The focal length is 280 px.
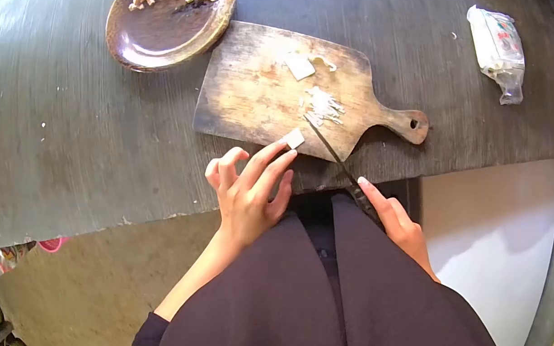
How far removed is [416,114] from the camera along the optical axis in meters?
0.36

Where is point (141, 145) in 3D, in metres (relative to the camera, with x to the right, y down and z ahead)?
(-0.196, -0.043, 0.370)

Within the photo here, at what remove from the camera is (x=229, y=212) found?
1.106ft

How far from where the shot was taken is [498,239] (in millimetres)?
512

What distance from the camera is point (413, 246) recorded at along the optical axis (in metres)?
0.29

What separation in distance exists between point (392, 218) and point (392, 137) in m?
0.13

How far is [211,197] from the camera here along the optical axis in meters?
0.38

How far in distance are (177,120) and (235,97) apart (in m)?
0.09

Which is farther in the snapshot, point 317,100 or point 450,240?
point 450,240

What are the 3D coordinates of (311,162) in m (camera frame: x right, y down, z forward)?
(0.047, -0.015, 0.384)

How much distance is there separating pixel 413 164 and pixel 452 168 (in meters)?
0.08

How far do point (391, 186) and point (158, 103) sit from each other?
544 mm

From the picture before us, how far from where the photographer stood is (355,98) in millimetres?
356

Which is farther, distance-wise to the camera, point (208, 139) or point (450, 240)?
point (450, 240)

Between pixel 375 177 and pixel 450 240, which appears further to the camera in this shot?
pixel 450 240

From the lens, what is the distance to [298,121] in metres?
0.36

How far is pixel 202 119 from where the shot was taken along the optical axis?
13.91 inches

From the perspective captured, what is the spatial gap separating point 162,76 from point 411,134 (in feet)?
1.19

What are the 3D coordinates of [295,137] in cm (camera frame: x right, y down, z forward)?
(2.4, -4.5, 35.7)

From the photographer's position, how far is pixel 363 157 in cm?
38.2

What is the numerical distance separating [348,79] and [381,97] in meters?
0.06
